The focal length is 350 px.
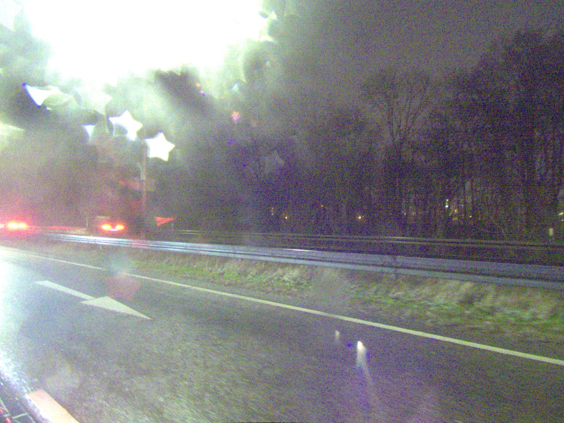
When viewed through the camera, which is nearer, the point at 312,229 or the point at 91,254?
the point at 91,254

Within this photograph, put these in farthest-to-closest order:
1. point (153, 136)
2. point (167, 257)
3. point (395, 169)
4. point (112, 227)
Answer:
1. point (153, 136)
2. point (395, 169)
3. point (112, 227)
4. point (167, 257)

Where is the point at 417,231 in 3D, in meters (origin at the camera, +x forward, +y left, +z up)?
(19.78, -7.52, -1.08)

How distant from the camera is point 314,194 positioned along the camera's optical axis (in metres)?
24.3

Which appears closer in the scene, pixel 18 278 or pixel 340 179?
pixel 18 278

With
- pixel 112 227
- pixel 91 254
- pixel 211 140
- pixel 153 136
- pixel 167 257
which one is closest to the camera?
pixel 167 257

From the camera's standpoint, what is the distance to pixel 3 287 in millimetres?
7391

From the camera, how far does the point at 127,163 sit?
144ft

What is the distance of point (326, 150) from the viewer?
2614 centimetres

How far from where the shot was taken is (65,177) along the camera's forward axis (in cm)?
6029

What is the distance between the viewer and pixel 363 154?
73.0ft

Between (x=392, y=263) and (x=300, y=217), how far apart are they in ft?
66.6

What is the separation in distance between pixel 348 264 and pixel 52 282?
6.70m

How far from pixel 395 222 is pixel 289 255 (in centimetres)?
1410

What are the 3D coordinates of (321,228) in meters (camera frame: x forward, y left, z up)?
(23.13, -2.58, -1.07)

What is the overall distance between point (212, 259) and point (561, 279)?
24.7 feet

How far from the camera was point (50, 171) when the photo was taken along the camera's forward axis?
2359 inches

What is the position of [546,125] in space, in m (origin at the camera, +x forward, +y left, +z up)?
(24.27, -17.81, 5.64)

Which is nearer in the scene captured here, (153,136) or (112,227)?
(112,227)

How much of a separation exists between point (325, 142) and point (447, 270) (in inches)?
731

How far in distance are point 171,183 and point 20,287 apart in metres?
68.8

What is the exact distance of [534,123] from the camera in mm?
26477

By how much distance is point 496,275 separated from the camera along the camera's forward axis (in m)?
5.12
